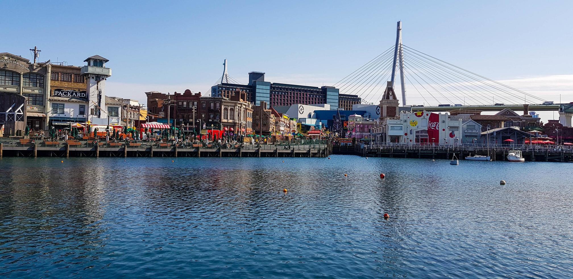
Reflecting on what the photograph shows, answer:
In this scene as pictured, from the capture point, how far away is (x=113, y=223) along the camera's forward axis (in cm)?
2648

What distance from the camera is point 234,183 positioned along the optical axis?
46.4 metres

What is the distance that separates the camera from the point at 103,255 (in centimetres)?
2052

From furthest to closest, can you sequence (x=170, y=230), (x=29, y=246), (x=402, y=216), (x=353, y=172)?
(x=353, y=172), (x=402, y=216), (x=170, y=230), (x=29, y=246)

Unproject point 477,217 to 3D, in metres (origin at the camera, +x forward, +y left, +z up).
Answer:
(30.70, -13.48, -5.53)

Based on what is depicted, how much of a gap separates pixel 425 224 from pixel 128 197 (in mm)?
23098

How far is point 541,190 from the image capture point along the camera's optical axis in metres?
46.3

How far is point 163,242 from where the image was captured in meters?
22.8

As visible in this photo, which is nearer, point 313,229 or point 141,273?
point 141,273

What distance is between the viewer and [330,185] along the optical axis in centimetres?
4697

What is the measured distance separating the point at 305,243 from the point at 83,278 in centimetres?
1093

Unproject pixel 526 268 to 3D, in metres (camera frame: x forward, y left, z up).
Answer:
(20.09, -11.08, -5.93)

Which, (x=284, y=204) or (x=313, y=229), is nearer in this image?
(x=313, y=229)

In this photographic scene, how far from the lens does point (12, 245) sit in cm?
2139

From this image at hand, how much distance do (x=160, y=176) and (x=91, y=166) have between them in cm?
1477

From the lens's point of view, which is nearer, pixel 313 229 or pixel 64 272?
pixel 64 272

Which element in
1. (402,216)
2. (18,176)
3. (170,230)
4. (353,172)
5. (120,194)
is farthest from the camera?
(353,172)

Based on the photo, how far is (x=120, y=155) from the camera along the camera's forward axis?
7988cm

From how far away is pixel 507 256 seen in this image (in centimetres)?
2183

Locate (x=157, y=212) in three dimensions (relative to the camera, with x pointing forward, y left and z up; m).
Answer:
(30.19, 8.93, -5.04)

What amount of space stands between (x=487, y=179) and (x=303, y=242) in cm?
4238

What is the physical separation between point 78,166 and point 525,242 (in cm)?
5502

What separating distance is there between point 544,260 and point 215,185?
1194 inches
